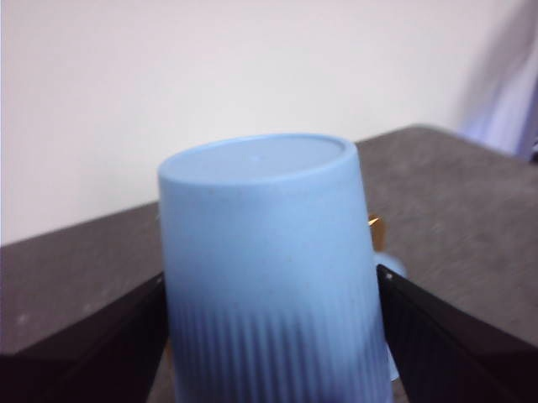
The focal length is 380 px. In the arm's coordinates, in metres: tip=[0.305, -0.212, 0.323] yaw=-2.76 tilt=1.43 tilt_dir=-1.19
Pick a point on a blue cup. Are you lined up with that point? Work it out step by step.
Blue cup: at (269, 278)
Spot straight below the gripper: (275, 279)
Error right in the picture: about -0.001 m
Error up in the picture: about -0.035 m
Picture right, in the arm's axes = (cos(yaw), sin(yaw)) = (cos(-2.76), sin(-2.76)) = (-0.928, -0.372)
Picture up, in the arm's axes = (-sin(yaw), cos(yaw)) = (0.372, -0.928)
Move = error right * picture right + error up * picture up = -0.001 * (-0.928, -0.372) + (-0.035) * (0.372, -0.928) = (-0.012, 0.033) m
Target = tip + move = (0.305, -0.212) + (-0.012, 0.033) = (0.293, -0.179) m
Distance to move = sqrt((-0.012)^2 + 0.033^2) = 0.035 m
Lined up (within 0.02 m)? 0.035 >= 0.02, so no
